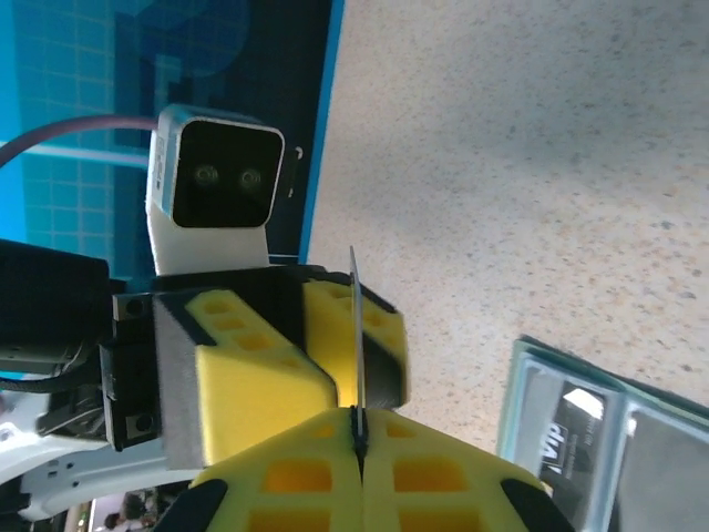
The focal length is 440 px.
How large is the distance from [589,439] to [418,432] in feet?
0.738

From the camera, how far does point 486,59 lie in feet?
1.162

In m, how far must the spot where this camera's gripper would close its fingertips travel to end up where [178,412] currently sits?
0.071

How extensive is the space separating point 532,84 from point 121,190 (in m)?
0.592

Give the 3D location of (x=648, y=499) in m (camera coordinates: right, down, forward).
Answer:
(0.151, 0.118, 0.222)

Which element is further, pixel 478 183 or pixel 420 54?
pixel 420 54

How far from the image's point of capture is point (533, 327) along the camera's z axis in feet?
1.003

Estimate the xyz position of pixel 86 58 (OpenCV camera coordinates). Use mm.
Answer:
(-366, -289, 583)

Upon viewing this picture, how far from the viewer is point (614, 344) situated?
0.829ft

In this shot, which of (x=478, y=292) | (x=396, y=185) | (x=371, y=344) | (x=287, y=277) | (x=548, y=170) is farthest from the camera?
(x=396, y=185)

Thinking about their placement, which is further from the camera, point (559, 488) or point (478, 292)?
point (478, 292)

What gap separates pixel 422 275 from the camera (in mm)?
429

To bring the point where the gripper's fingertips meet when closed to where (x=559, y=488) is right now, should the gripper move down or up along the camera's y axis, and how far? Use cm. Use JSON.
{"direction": "down", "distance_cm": 10.2}

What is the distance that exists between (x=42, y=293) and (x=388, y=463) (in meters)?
0.195

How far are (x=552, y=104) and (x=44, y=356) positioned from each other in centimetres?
33.4

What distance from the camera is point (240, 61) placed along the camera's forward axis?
26.06 inches

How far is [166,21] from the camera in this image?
0.606 m

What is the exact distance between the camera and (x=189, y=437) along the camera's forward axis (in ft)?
0.426

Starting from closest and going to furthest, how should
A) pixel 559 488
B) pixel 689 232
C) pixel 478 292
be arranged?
pixel 689 232 → pixel 559 488 → pixel 478 292

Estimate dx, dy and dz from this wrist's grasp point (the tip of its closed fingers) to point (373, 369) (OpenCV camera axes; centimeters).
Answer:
(0.4, -0.3, 4.5)

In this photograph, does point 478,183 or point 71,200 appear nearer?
point 478,183

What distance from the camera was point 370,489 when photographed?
60 mm

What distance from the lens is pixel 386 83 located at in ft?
1.654

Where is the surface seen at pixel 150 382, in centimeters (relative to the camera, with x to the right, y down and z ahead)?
(-7.8, 4.3, 16.3)

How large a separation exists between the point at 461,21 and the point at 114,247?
0.586m

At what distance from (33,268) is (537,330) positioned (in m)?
0.297

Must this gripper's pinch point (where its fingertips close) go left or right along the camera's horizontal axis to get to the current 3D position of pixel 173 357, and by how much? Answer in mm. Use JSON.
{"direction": "left", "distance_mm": 58}
